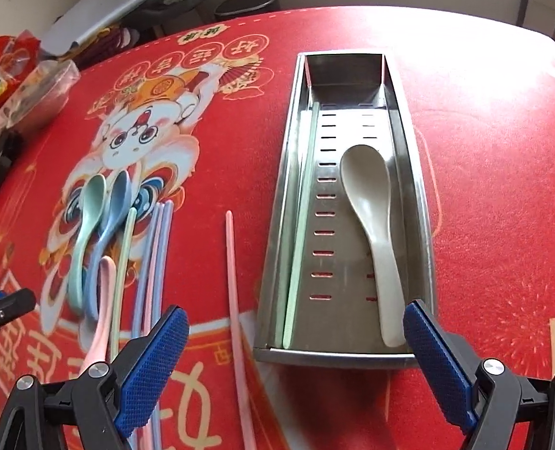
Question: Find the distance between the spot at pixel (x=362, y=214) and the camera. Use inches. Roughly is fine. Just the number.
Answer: 8

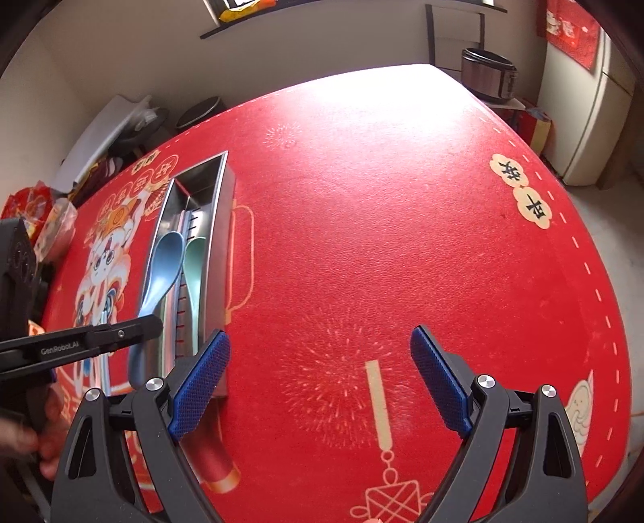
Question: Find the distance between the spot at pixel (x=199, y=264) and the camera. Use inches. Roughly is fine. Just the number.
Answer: 9

